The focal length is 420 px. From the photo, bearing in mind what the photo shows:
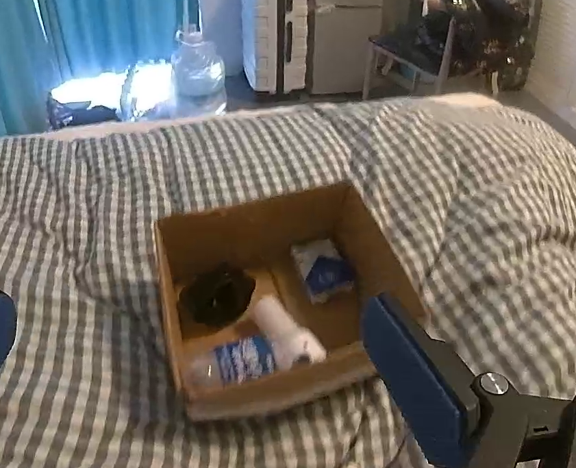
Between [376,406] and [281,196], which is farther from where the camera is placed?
[281,196]

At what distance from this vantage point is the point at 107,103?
1.883 m

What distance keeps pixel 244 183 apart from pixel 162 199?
11.4 centimetres

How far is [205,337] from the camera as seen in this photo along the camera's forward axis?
433mm

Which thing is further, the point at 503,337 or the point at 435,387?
the point at 503,337

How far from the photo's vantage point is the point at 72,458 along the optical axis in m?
0.266

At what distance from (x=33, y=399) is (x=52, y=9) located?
7.509 feet

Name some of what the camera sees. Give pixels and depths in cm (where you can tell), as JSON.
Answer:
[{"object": "water jug", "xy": [198, 78]}, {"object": "blue-labelled water bottle", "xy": [239, 358]}, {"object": "grey-checked duvet", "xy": [68, 253], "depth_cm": 48.2}, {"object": "white bottle", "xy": [285, 329], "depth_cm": 41.7}, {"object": "open cardboard box", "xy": [375, 240], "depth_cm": 42.8}, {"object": "small fridge", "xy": [344, 19], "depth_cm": 194.2}]

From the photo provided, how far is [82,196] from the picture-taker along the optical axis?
553mm

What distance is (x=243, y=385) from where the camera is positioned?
30.2cm

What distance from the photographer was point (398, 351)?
0.099 meters

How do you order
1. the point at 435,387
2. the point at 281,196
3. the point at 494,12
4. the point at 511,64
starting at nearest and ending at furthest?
the point at 435,387
the point at 281,196
the point at 494,12
the point at 511,64

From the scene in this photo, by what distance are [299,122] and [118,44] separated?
1.914 metres

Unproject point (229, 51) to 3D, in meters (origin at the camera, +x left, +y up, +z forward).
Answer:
(0.316, 1.056, 2.278)

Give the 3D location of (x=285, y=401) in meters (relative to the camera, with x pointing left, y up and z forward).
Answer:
(-0.004, -0.148, 0.355)

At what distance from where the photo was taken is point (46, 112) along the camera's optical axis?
180.2 cm

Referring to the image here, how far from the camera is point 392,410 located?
15.29 inches
